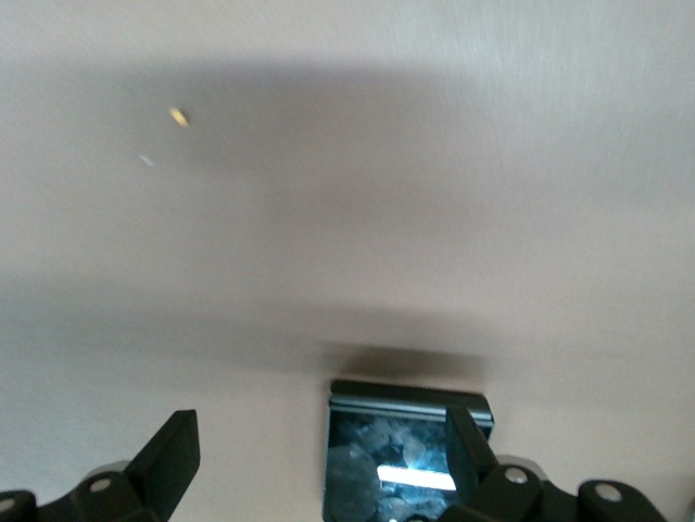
<question>Homework: given the wrist camera view, must the robot's hand move up or down to point directly at the phone at <407, 458>?</question>
<answer>In the picture, down.</answer>
<question>Which way, and how far, should the hand shift sideways to be centered on the phone at <407, 458>?</question>
<answer>From here, 1.5 inches to the right.</answer>
